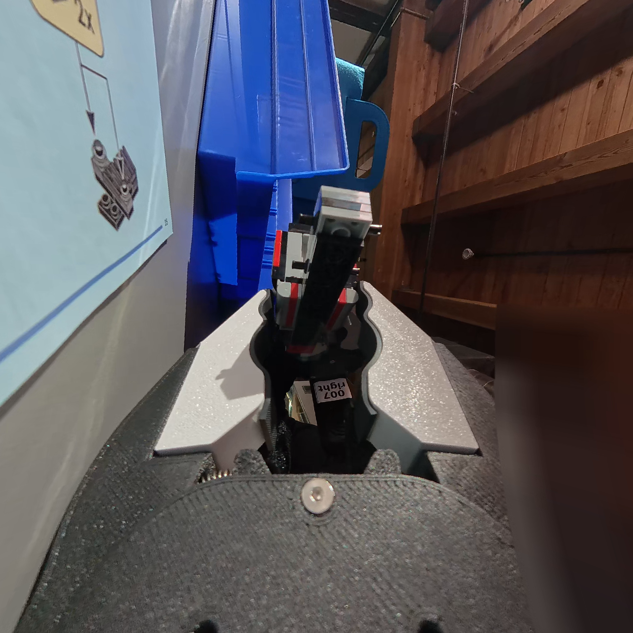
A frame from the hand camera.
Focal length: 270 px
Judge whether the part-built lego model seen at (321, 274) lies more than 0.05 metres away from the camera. Yes.
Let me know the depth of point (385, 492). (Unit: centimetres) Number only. 5.1
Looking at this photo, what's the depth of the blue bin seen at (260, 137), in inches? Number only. 7.4
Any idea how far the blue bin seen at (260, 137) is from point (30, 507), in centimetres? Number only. 21.5
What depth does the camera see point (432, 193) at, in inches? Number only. 153.3
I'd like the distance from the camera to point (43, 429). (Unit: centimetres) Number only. 4.7
